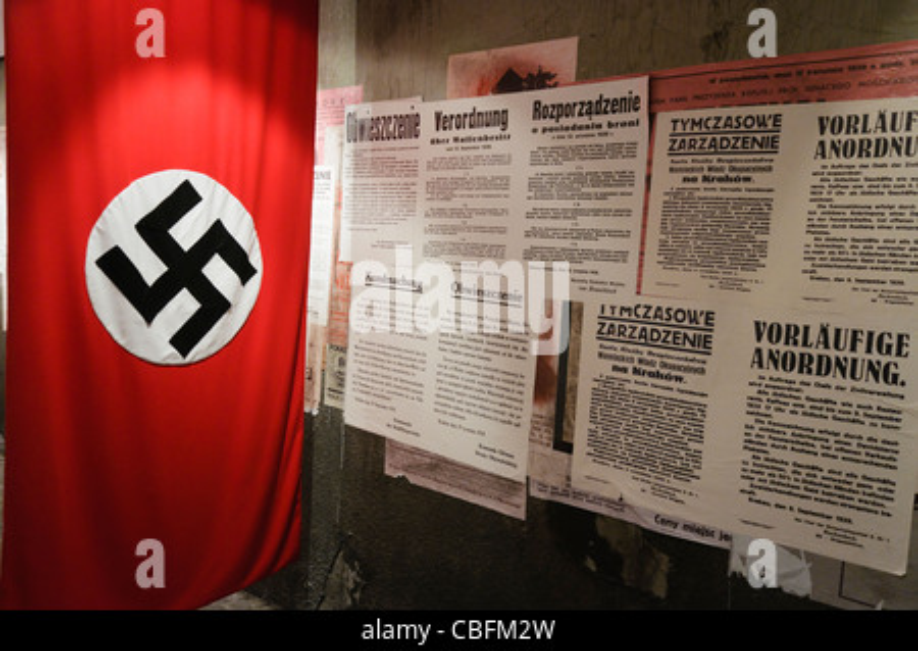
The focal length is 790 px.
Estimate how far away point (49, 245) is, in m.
1.884
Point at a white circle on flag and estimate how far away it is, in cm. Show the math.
Pixel: (174, 268)
Endpoints: (166, 364), (182, 170)
Apparent size = sqrt((182 - 166)**2 + (364 - 170)**2) = 195 px
Physical size ~ 50.4 cm
Distance from the camera = focal length * physical size / apparent size = 790 * 50.4 / 195 = 204.2 cm
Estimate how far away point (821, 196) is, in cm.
162.1
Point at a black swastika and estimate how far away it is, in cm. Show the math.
Pixel: (178, 268)
Endpoints: (168, 196), (190, 352)
Apparent size = sqrt((190 - 168)**2 + (352 - 196)**2) = 158 px
Physical size ~ 40.7 cm
Distance from the camera = focal length * physical size / apparent size = 790 * 40.7 / 158 = 203.5 cm
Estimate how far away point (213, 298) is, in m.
2.112
